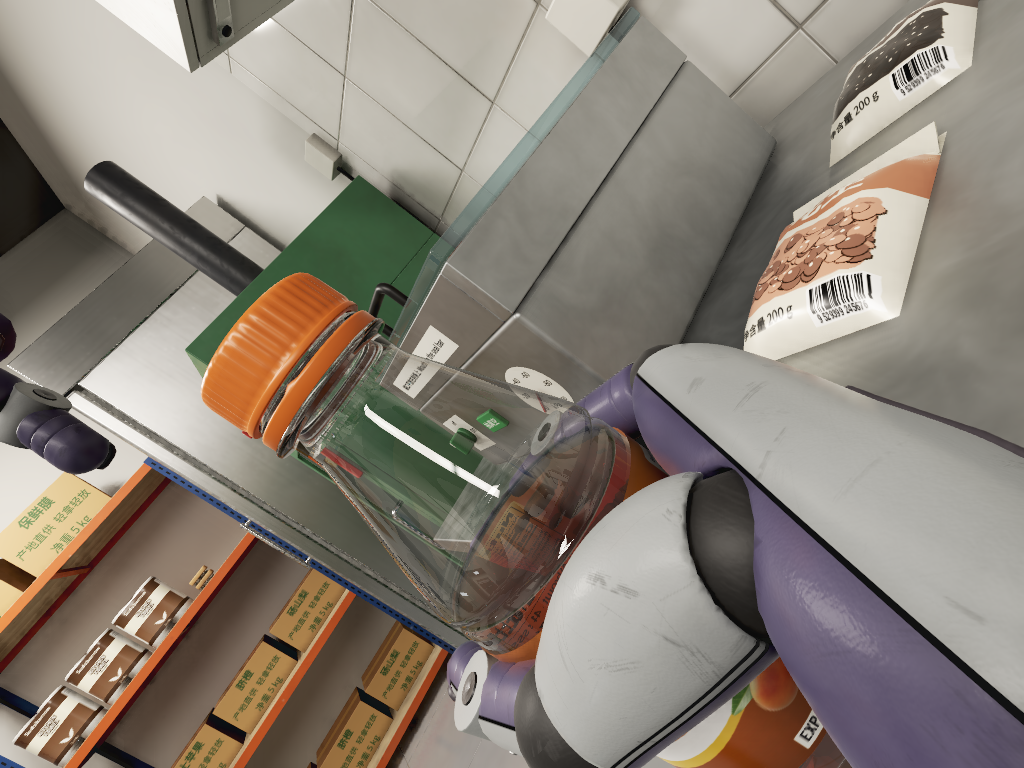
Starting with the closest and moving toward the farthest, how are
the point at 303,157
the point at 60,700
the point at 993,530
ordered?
the point at 993,530
the point at 303,157
the point at 60,700

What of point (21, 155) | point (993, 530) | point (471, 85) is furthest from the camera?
point (21, 155)

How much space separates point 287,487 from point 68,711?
1.543 meters

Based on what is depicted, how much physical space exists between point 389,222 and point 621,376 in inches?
47.78

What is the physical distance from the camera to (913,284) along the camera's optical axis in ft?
0.939

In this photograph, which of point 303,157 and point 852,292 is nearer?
point 852,292

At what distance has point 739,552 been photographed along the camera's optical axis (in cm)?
7.3

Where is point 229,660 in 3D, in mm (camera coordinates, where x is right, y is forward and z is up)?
(-1492, 2792, -1461)

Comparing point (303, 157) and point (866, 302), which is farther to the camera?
point (303, 157)

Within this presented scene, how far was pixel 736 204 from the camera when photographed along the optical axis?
22.86 inches

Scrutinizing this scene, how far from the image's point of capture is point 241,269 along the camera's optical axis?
1.344 meters

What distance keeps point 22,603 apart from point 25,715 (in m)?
0.704

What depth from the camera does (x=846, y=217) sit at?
1.088 feet

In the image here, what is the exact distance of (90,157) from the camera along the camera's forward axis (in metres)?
2.215

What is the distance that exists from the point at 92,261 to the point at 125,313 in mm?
1844

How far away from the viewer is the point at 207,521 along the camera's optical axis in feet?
9.558

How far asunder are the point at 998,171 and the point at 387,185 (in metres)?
1.250

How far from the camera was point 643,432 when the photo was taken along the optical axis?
116mm

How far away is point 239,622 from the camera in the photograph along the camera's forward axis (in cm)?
285.0

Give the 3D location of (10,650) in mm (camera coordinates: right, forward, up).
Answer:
(-2356, 2484, -1252)

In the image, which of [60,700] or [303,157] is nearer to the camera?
[303,157]

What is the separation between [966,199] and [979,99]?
0.108m

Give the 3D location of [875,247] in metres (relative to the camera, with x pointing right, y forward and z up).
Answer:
(0.209, 0.304, 0.078)
